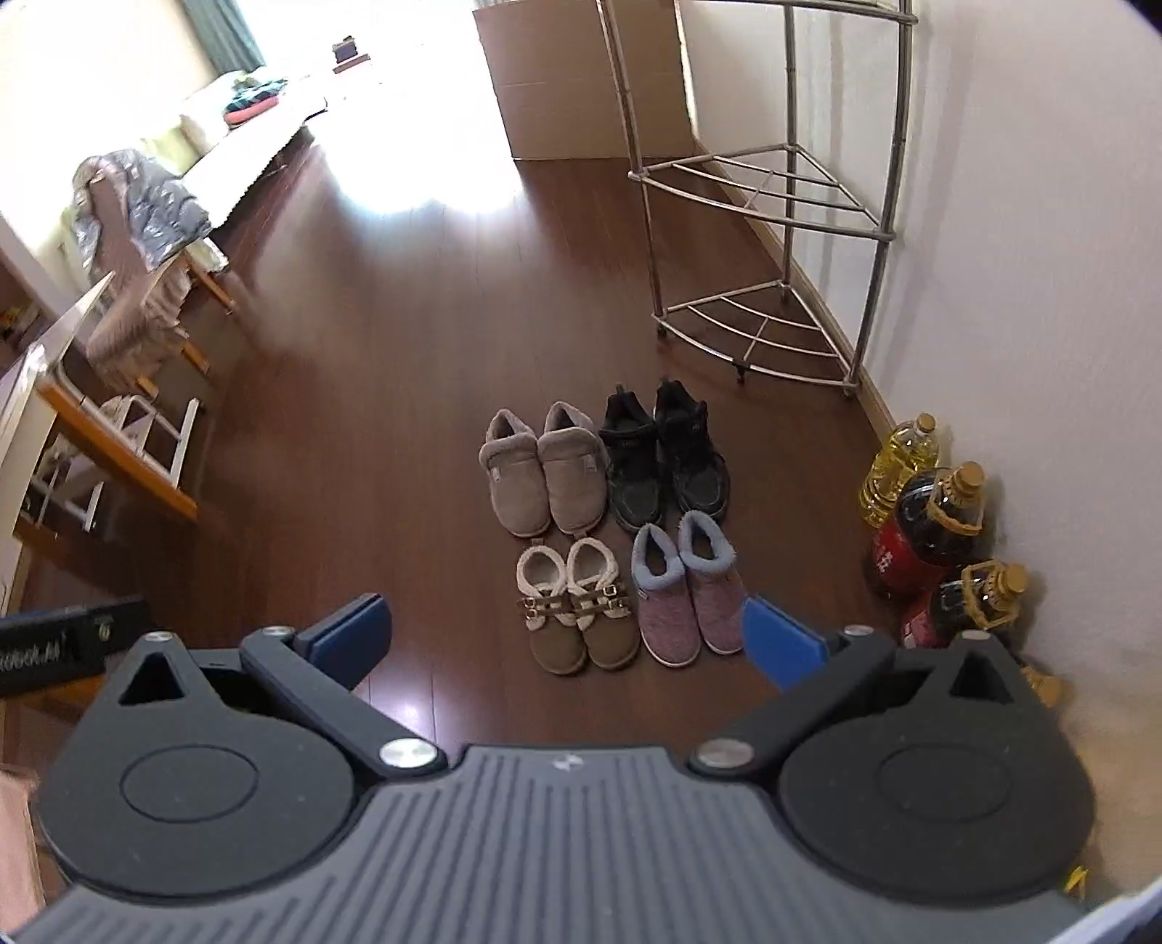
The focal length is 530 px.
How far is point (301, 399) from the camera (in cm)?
145.7
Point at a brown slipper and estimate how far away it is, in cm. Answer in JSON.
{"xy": [554, 637], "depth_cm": 87.6}
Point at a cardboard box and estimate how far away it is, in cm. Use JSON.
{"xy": [546, 54], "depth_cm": 153.4}
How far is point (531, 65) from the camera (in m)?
1.599
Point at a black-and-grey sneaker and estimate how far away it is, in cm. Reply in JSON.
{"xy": [627, 434], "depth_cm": 93.4}
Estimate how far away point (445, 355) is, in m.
1.402
